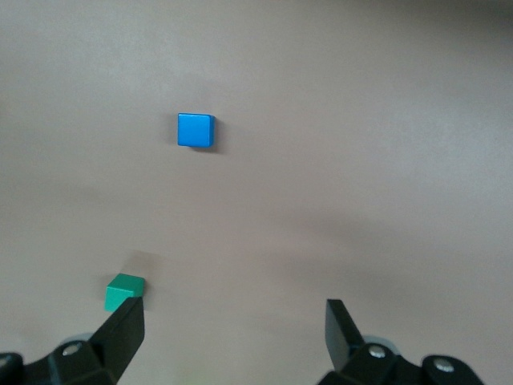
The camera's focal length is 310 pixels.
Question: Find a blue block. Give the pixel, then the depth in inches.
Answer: (196, 130), 19.1 inches

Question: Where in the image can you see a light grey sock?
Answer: I can't answer that: there isn't a light grey sock in the photo.

